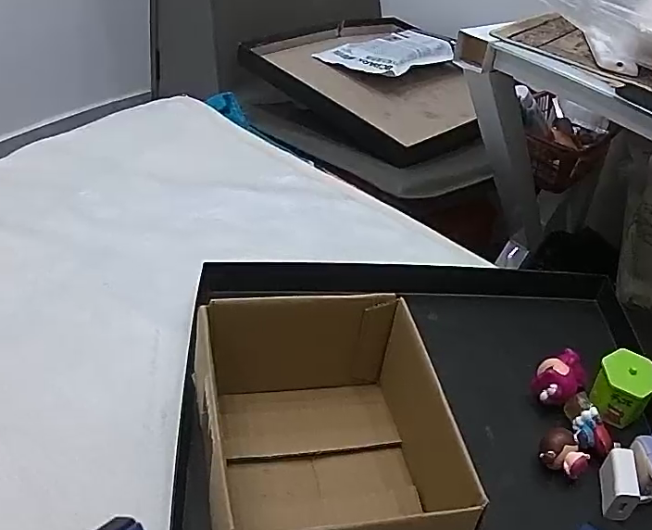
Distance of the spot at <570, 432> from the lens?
I'd say 504 millimeters.

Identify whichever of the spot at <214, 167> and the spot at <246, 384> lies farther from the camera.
The spot at <214, 167> is further.

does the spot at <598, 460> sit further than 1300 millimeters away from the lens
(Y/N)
N

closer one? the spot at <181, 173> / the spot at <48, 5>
The spot at <181, 173> is nearer.

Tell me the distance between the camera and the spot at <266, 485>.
Around 467 millimeters.

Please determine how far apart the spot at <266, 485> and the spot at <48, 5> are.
It comes to 1614 millimeters.

